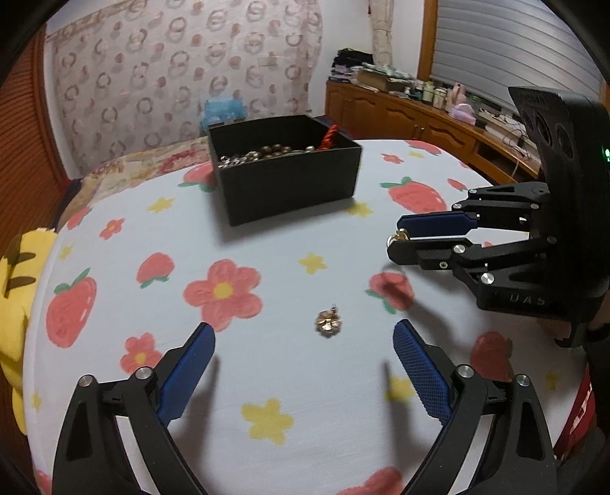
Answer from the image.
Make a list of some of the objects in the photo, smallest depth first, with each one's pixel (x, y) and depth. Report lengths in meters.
- black box: [251, 191]; 0.178 m
- cardboard box: [381, 82]; 1.268 m
- blue plastic bag: [214, 112]; 1.545 m
- wooden cabinet: [365, 114]; 1.560 m

